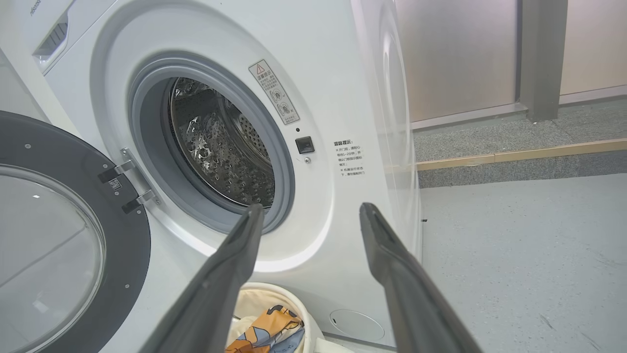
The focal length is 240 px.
Of the two, the cream basket at (254, 299) and the white washing machine at (333, 97), the farther is the cream basket.
Of the two, point (480, 223) and point (490, 332), the farther is point (480, 223).
Of the two, point (475, 100) and point (126, 303), the farther is point (475, 100).
Of the two, point (413, 22) and point (247, 225), the farther is point (413, 22).
